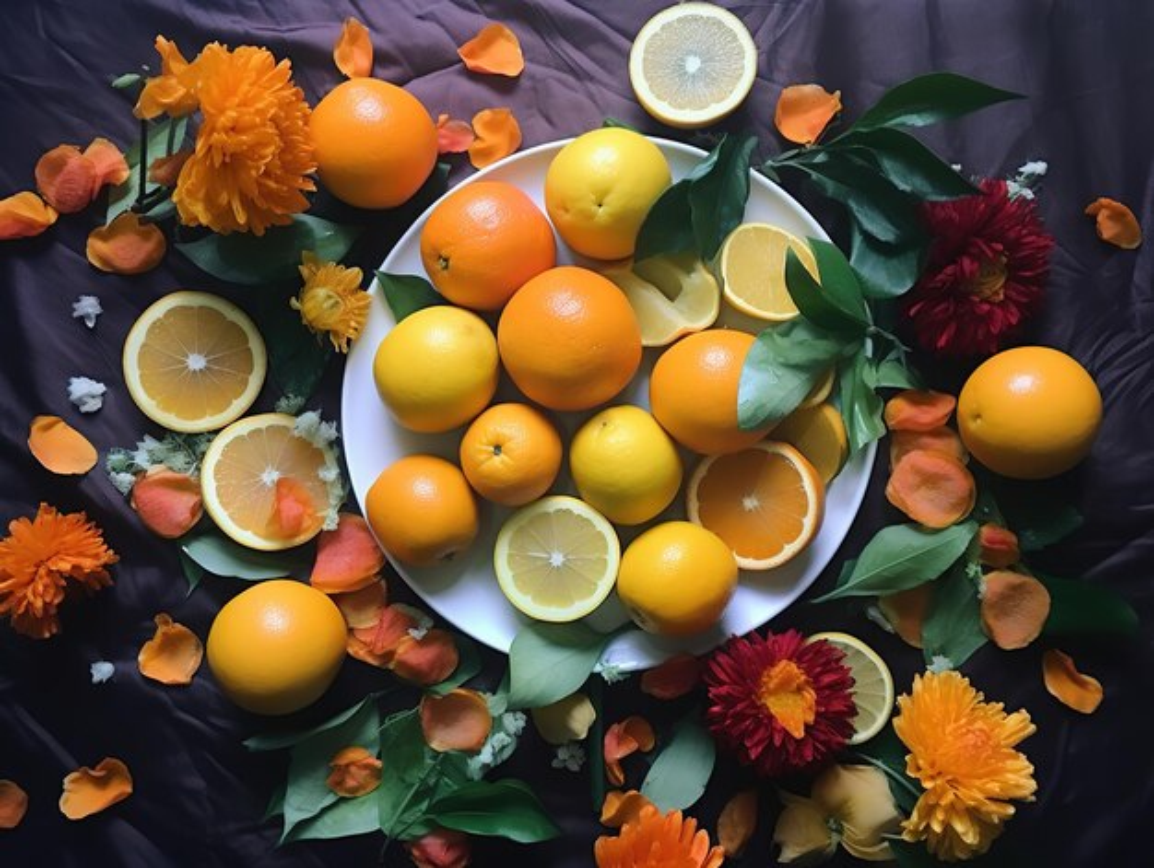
1. what depth is point 533,23 at
[centimetres]
Roughly 91.2 centimeters.
2. How much distance separates the camera from the whole orange at 1029,413 in centimetres?
Roughly 84.7 centimeters.
3. Let me check the distance from the orange half at 758,502 to the orange slice at 194,362. [centimetres]
Roughly 30.3 centimeters.
4. How far is the white ceramic plate at 474,570 to the whole orange at 1029,413 in centimetres?
Roughly 29.0 centimeters.
5. Range to the white ceramic plate at 474,570 in centimetres?
Roughly 87.4 centimeters.
6. Work out how far the orange slice at 194,362 is from the camera's viewpoint. [centimetres]
Roughly 89.3 centimeters.
7. Checking: how far is the orange half at 758,502 from my camera right now in centimetres?
Roughly 85.6 centimeters.
